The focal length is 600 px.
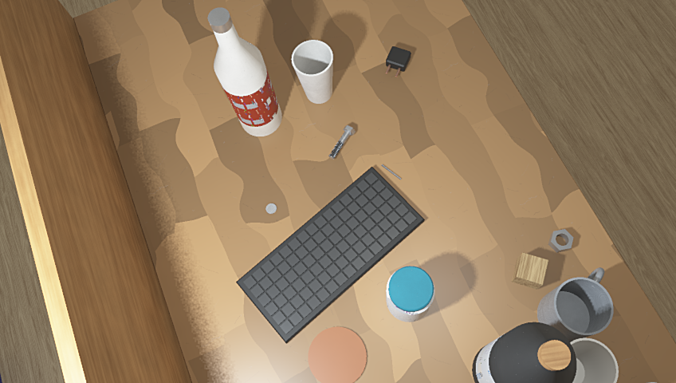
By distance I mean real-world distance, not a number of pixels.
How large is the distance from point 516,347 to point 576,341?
0.20 meters

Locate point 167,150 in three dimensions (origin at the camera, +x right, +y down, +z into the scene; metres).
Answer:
(-0.308, -0.074, 1.084)

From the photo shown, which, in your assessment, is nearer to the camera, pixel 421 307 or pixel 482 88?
pixel 421 307

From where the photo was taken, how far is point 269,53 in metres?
1.14

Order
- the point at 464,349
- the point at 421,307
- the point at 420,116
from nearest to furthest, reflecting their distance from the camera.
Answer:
1. the point at 421,307
2. the point at 464,349
3. the point at 420,116

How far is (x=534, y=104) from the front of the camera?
2039 millimetres

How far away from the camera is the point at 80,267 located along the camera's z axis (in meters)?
0.72

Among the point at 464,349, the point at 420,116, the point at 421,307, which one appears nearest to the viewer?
the point at 421,307

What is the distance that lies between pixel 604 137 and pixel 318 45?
133.5cm

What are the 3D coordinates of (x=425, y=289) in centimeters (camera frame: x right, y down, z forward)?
(12.5, 14.0, 86.0)

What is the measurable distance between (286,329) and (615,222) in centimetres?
134.4

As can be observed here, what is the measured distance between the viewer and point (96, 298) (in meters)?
0.72

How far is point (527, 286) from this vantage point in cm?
95.2

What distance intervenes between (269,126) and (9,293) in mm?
1375

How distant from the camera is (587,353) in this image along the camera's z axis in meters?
0.87

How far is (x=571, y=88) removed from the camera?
6.725ft

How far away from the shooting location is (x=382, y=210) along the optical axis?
999 mm

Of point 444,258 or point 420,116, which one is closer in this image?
point 444,258

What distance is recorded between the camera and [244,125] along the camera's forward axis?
3.466ft

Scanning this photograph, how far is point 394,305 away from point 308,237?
199mm

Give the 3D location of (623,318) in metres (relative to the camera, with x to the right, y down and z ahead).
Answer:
(0.443, 0.197, 0.929)

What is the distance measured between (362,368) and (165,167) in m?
0.49
